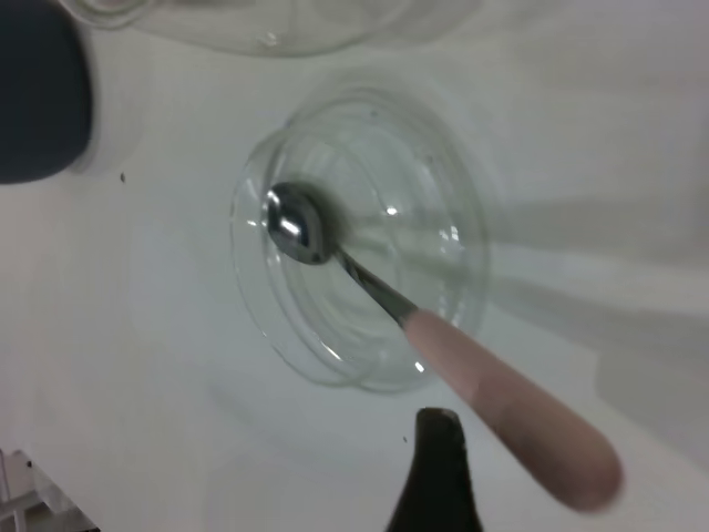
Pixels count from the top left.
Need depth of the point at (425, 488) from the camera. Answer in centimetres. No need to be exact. About 10 centimetres from the camera.
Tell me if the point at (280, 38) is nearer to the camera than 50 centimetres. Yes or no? yes
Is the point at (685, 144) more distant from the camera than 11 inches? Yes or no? no
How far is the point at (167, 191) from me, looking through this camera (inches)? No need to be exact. That's 12 inches.
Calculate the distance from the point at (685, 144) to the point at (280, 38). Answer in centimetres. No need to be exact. Looks like 13 centimetres.
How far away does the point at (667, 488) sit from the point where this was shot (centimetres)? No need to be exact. I'd estimate 16 centimetres.
